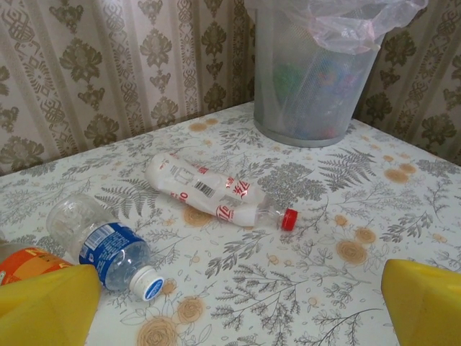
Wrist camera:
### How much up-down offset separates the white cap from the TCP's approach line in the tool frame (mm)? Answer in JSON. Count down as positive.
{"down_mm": 156}

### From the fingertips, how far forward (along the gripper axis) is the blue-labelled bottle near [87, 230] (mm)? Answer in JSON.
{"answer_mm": 186}

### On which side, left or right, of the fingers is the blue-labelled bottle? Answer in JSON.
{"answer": "left"}

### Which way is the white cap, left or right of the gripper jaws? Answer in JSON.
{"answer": "left"}

